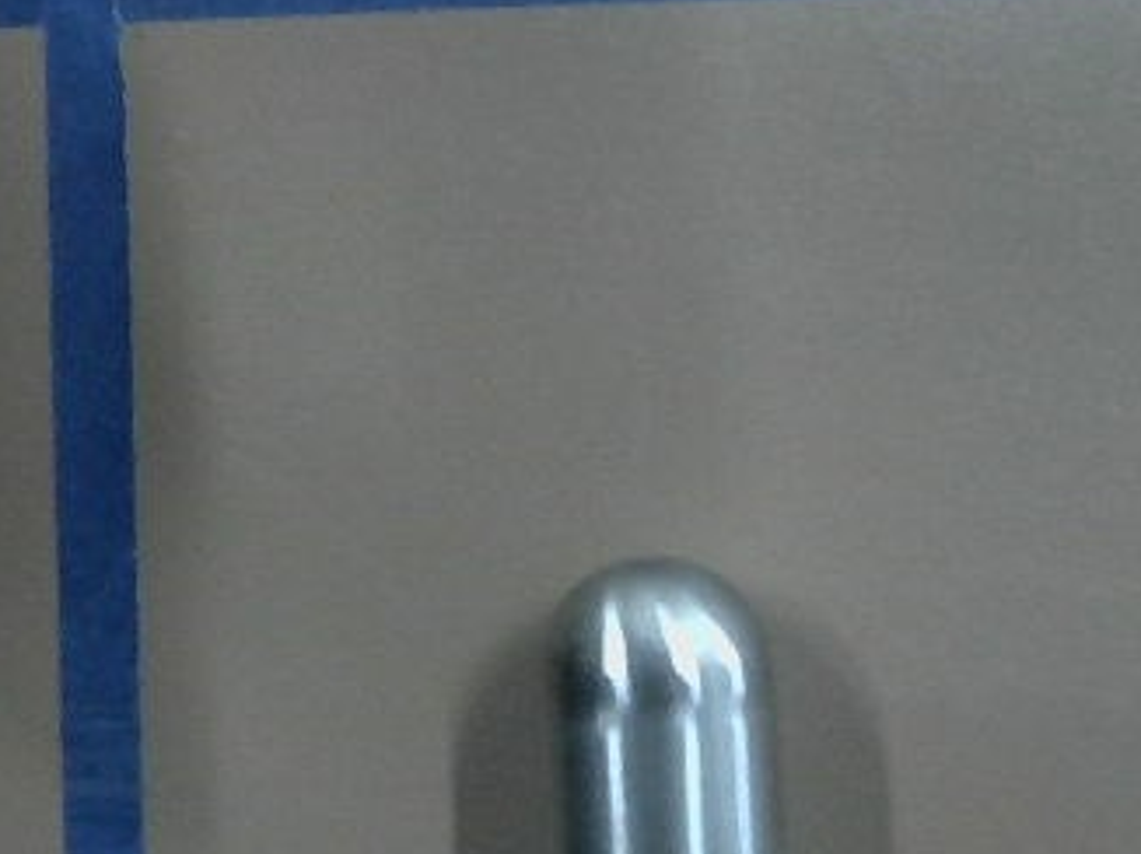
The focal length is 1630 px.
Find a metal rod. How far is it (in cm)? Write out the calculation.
Pixel: (666, 698)
Edge pixels: (569, 812), (776, 801)
Size in pixels = sqrt((776 - 569)**2 + (812 - 801)**2) = 207 px
Actual size ~ 2.2 cm
Distance from the camera = focal length * actual size / size in pixels = 1630 * 2.2 / 207 = 17.3 cm
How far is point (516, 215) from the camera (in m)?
0.180
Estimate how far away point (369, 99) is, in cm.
18.2
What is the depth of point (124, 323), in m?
0.186
